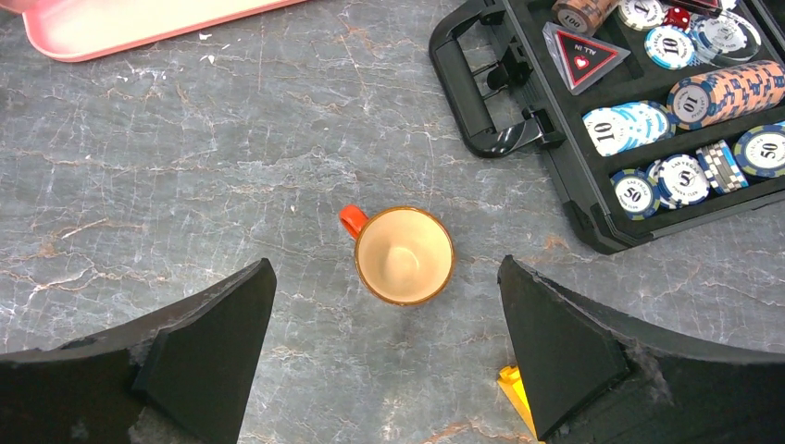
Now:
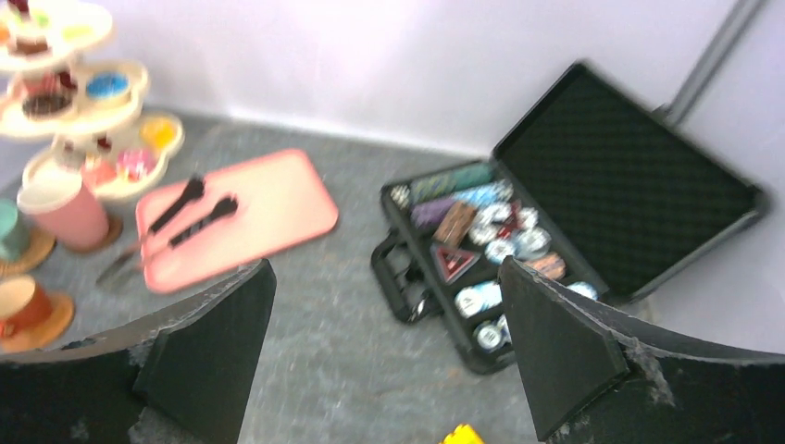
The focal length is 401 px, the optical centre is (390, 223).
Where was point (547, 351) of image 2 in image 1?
on the gripper
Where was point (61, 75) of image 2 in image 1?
out of view
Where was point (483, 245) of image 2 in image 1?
[642, 32]
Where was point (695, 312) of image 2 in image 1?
out of view
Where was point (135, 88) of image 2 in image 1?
out of view
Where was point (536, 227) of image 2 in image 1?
[735, 11]
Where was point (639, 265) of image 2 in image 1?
out of view
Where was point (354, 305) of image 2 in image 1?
[397, 118]
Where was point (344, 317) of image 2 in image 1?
[381, 136]
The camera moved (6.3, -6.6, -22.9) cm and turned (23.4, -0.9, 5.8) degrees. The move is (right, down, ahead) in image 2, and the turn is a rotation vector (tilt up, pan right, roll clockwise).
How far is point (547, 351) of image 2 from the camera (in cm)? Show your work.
In image 1: it moves with the camera, so can't triangulate
Depth by eye ~ 10.5 cm
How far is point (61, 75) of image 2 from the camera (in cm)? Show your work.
In image 1: out of view, so can't triangulate
Depth by eye ~ 63.4 cm
